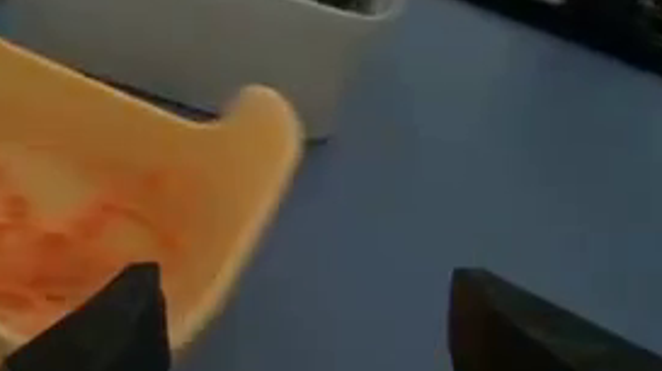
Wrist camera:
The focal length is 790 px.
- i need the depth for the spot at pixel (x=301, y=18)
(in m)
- 0.350 metres
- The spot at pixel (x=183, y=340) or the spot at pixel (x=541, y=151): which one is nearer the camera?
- The spot at pixel (x=183, y=340)
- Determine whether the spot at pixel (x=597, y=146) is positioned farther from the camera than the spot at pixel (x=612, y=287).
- Yes
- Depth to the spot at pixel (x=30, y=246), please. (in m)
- 0.283 metres
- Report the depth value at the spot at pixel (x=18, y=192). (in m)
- 0.310 metres
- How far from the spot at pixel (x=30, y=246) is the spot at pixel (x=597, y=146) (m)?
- 0.346 metres
